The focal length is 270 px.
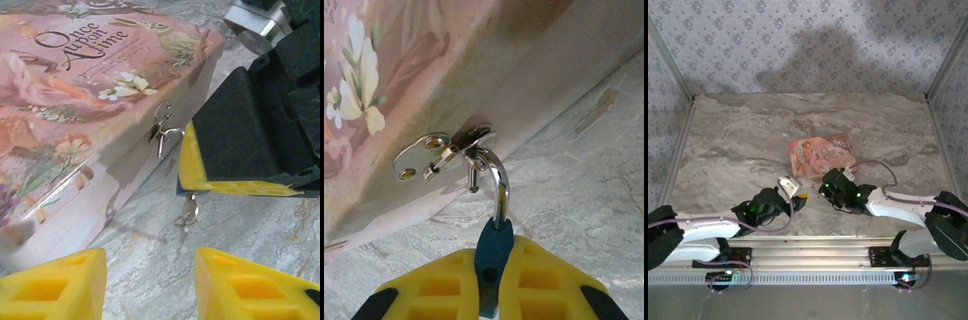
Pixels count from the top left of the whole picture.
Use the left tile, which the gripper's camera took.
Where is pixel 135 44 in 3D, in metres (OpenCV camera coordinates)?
(-0.020, -0.095, 0.221)

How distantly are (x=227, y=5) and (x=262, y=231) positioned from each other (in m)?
0.494

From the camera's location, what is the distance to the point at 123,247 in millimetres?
195

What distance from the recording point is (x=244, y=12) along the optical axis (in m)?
0.151

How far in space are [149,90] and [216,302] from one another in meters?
0.143

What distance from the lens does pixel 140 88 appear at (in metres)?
0.182

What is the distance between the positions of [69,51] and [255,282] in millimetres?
196

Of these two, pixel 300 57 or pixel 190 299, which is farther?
pixel 190 299

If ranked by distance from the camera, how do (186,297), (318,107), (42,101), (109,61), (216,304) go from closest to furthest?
(216,304) < (318,107) < (42,101) < (186,297) < (109,61)

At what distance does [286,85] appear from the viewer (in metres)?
0.125

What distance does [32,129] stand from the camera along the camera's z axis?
0.467ft

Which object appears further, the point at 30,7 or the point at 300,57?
the point at 30,7

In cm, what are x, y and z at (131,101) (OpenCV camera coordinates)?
(-1.8, -3.7, 17.1)

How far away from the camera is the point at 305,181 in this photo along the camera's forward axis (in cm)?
11.8

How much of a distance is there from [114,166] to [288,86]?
102 mm

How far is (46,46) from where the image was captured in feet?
0.663

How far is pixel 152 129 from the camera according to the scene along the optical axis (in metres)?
0.188
